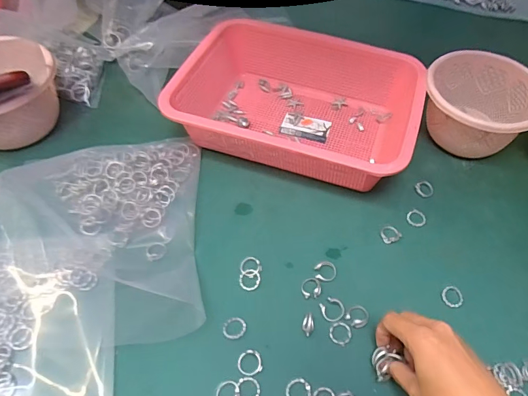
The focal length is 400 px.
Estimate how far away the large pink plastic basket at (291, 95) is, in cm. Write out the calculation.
Endpoints: (172, 76), (416, 143)
True size ≈ 33.9 cm
Size in the image = √((416 − 172)² + (143 − 76)²) = 253 px
Depth = focal length × true size / size in the image = 400 × 33.9 / 253 = 53.6 cm
